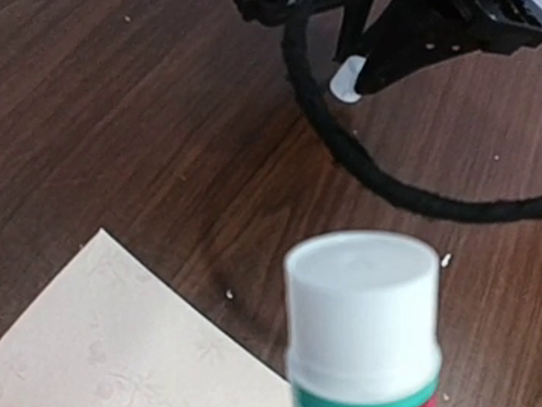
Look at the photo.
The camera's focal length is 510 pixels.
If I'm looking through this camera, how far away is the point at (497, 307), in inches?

10.5 in

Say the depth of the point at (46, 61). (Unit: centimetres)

24.0 cm

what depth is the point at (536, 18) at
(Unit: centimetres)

21.1 cm

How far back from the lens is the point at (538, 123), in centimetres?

36.3 cm

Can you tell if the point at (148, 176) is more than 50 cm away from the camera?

no

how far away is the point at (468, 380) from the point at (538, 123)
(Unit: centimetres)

22.8 cm

